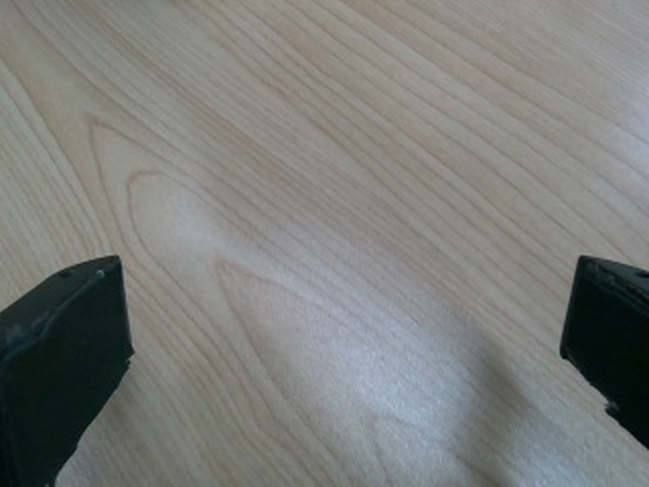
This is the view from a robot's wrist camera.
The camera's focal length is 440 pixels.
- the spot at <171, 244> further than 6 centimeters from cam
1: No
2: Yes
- 2: Yes
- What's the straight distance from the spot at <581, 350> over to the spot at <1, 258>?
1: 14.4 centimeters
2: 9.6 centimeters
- 1: 14.4 centimeters
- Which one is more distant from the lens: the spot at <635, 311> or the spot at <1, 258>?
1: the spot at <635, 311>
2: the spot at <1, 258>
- 2: the spot at <1, 258>
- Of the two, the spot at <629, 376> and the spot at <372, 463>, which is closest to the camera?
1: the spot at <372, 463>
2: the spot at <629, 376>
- 2: the spot at <629, 376>
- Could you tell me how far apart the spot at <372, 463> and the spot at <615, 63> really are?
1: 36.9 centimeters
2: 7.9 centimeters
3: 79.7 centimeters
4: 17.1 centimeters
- 4: 17.1 centimeters
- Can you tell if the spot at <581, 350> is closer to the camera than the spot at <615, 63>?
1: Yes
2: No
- 1: Yes
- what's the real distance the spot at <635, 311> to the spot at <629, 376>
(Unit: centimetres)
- 1.1 centimeters.
